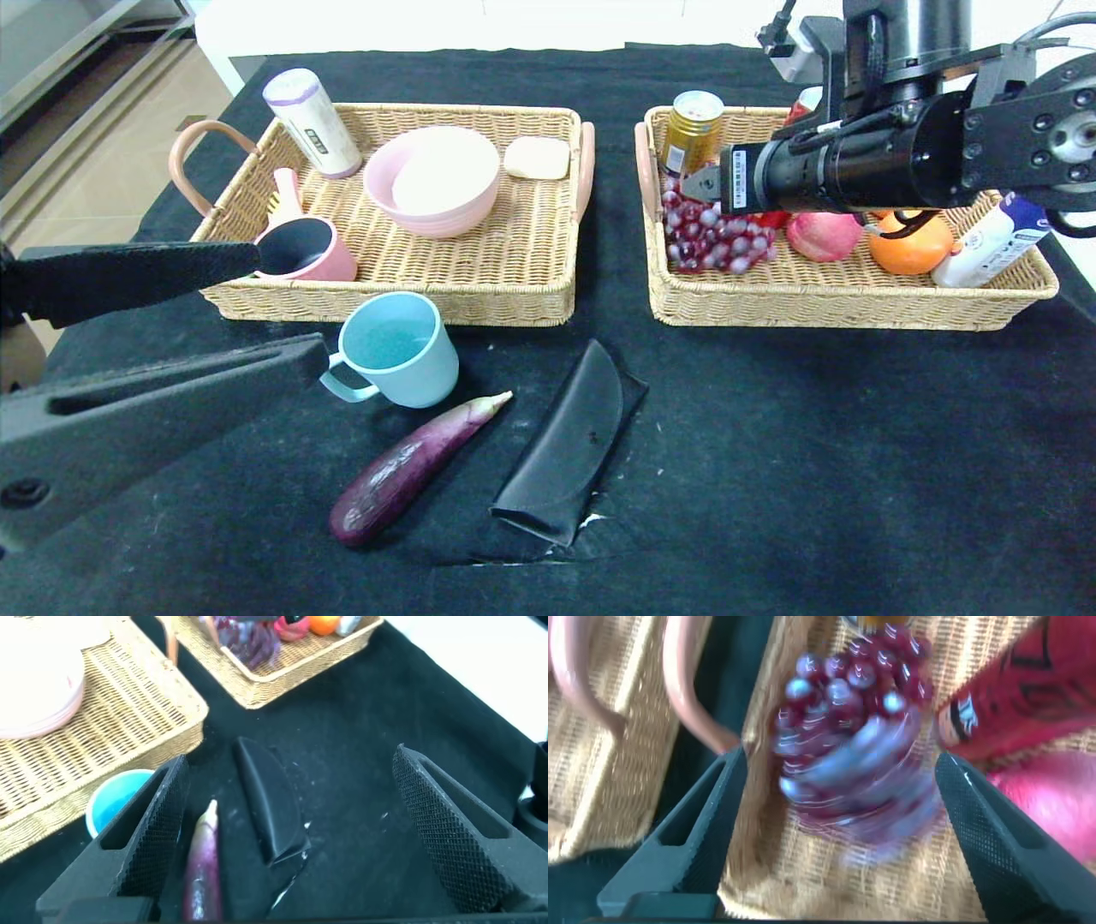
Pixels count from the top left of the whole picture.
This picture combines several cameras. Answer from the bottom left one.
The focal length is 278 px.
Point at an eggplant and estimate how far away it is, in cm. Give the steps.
Pixel: (204, 864)
Endpoints: (187, 860), (217, 860)
Span in the image = 217 − 187 = 30 px
Actual span ≈ 3.2 cm
Distance from the camera = focal length × actual span ÷ span in the image = 278 × 3.2 ÷ 30 = 29.7 cm
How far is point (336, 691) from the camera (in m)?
0.545
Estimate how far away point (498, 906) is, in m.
0.070
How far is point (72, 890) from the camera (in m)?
0.065
